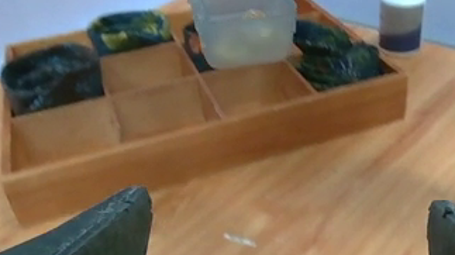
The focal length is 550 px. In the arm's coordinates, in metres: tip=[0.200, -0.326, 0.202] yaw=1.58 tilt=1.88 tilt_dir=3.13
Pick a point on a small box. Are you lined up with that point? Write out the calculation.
Small box: at (244, 13)
Spot straight below the gripper: below the image
Gap right in the image ≈ -0.013 m
Gap up in the image ≈ 0.047 m
Image right, in the arm's axes = (cos(yaw), sin(yaw)) = (cos(1.58), sin(1.58)) = (-0.009, 1.000)
Image up, in the arm's axes = (-sin(yaw), cos(yaw)) = (-1.000, -0.009)
Move = gap right × image right + gap up × image up = -0.013 × (-0.009, 1.000) + 0.047 × (-1.000, -0.009) = (-0.047, -0.013) m
Target = tip + move = (0.200, -0.326) + (-0.047, -0.013) = (0.153, -0.339) m
Length of the move = √((-0.047)² + (-0.013)²) = 0.049 m
Lined up (within 0.02 m)? 0.049 ≥ 0.02, so no
